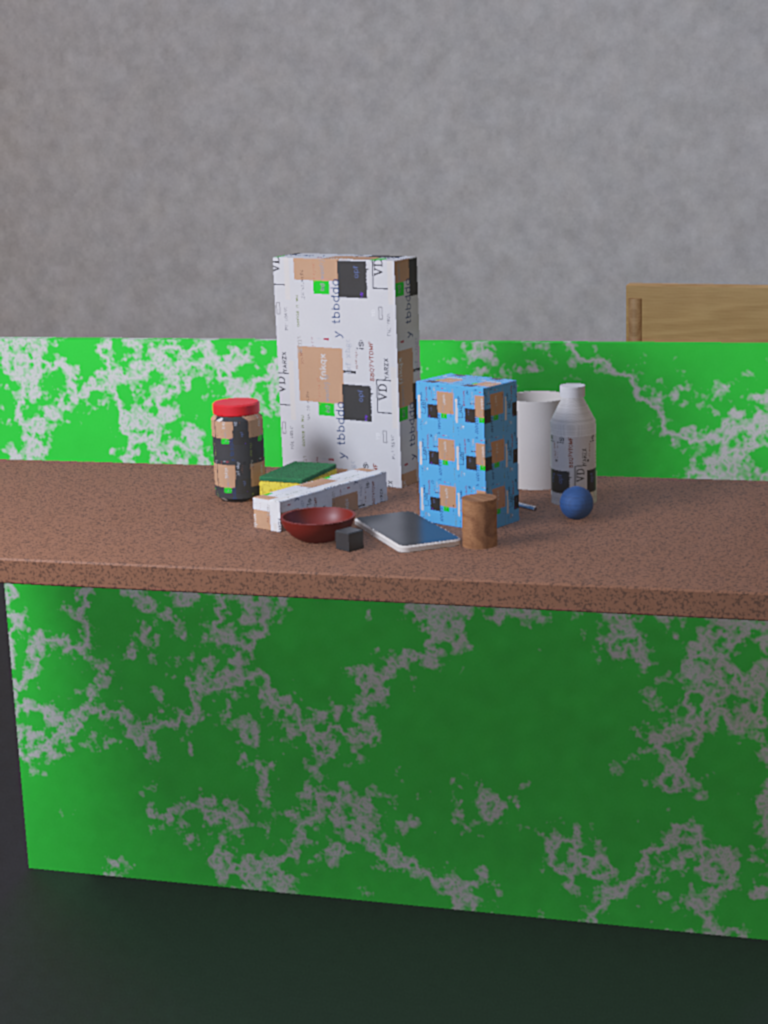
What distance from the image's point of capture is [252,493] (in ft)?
7.643

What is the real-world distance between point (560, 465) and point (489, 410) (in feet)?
0.556

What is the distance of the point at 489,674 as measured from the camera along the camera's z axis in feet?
9.270

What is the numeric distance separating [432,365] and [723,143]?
8.292 feet

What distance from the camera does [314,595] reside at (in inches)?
78.88

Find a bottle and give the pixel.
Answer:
(572,443)

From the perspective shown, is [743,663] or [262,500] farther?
[743,663]

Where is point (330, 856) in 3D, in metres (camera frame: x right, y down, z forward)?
(-0.086, 0.554, 2.978)

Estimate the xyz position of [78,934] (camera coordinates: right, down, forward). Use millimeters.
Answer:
(-478, 661, 2898)

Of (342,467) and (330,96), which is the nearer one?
(342,467)

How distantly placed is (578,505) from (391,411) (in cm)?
31.9

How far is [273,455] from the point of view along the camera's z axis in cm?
284.2

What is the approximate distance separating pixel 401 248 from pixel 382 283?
3149 mm

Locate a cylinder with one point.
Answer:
[479, 521]

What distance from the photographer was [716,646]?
271.3 cm

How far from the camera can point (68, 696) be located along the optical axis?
3.047 metres

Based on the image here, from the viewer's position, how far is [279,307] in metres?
2.420

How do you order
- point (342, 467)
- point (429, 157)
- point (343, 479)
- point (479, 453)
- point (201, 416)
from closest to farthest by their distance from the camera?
point (479, 453) → point (343, 479) → point (342, 467) → point (201, 416) → point (429, 157)

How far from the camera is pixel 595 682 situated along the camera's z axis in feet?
9.120
